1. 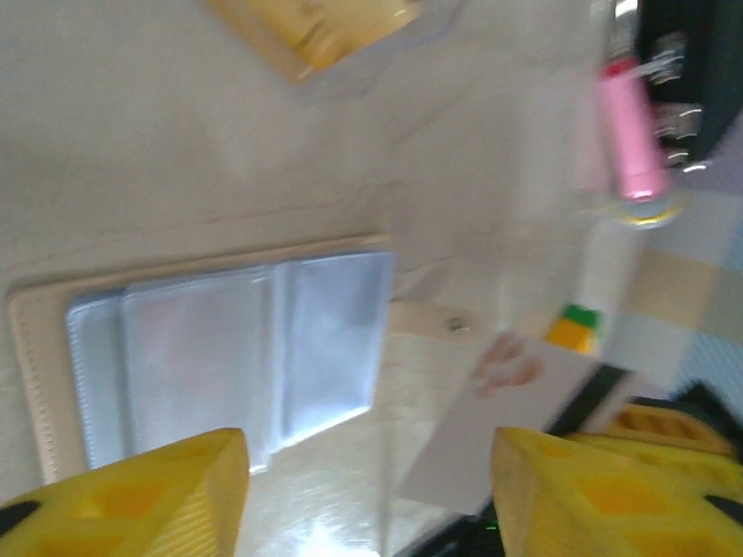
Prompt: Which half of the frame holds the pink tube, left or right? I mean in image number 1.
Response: right

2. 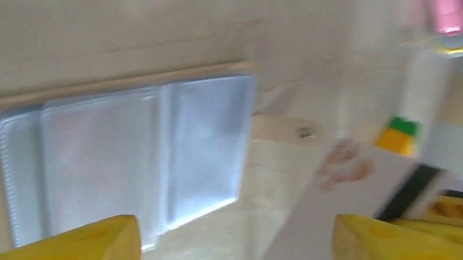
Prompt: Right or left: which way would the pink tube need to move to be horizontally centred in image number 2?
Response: left

